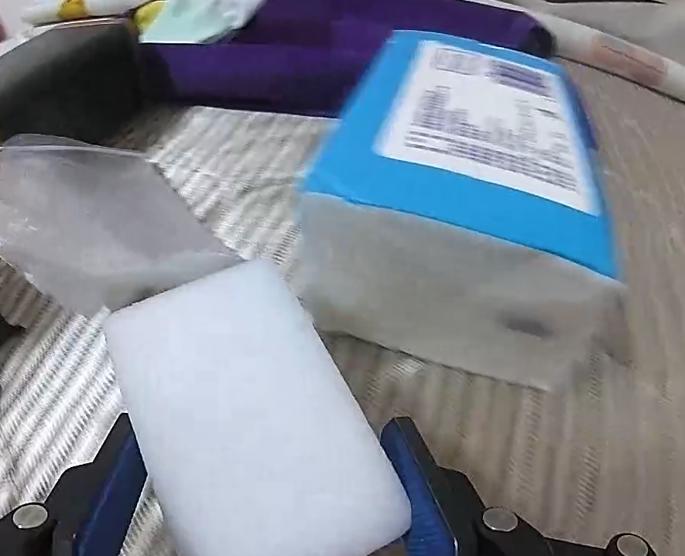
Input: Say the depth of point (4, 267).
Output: 0.17 metres
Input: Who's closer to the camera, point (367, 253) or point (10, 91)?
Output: point (367, 253)
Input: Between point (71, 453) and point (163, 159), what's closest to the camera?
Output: point (71, 453)
